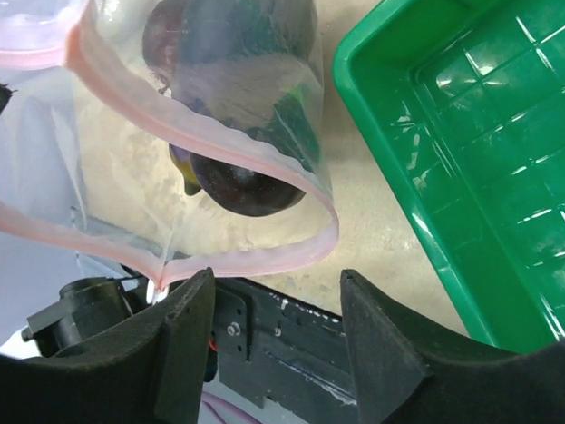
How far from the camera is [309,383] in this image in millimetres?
340

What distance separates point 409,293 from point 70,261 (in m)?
0.559

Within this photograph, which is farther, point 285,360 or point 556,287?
point 285,360

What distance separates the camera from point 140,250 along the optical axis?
20.8cm

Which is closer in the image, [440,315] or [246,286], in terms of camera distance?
[440,315]

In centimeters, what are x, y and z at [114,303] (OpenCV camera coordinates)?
(-14.8, 8.0, 34.4)

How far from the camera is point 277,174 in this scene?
13.8cm

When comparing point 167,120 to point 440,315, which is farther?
point 440,315

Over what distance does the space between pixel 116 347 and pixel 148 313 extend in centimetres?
2.7

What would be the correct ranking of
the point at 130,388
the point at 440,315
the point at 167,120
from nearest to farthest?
the point at 130,388, the point at 167,120, the point at 440,315

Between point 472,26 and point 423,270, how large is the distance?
0.147 m

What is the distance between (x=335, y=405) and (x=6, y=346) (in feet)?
0.916

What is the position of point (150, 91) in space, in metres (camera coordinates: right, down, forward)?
(-0.038, -0.035, 0.113)

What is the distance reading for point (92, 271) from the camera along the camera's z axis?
60.2 centimetres

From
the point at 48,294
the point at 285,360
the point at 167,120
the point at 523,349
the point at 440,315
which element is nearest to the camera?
the point at 167,120

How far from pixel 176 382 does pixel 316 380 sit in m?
0.273

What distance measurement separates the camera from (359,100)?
0.650 feet

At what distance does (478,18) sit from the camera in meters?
0.209

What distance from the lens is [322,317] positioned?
32.2 centimetres

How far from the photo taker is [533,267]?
0.214 metres

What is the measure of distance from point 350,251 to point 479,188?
0.103 meters

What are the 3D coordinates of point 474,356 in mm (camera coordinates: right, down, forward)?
(35, 27, 72)

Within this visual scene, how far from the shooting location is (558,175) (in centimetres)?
20.0
